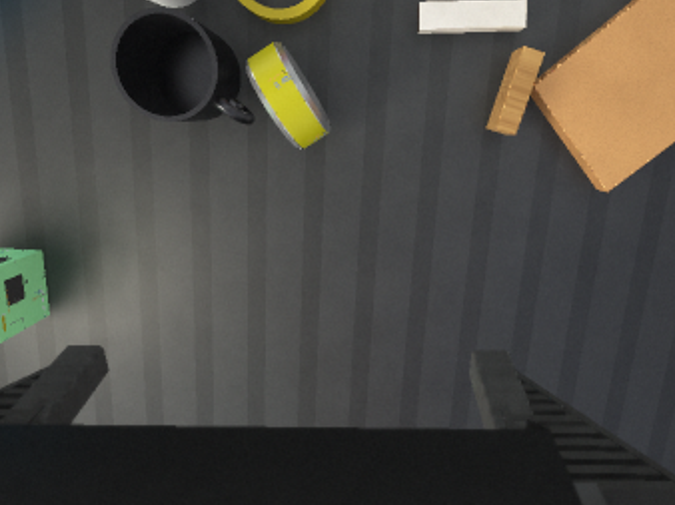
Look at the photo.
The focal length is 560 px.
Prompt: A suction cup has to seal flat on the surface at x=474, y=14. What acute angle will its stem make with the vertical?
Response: 0°

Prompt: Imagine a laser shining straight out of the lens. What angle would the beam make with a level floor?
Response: 77°

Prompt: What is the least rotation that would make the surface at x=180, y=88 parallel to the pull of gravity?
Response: 90°

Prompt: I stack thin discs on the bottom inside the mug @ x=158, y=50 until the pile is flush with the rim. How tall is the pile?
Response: 79 mm

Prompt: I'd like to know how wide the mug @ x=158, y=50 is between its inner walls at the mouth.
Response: 75 mm

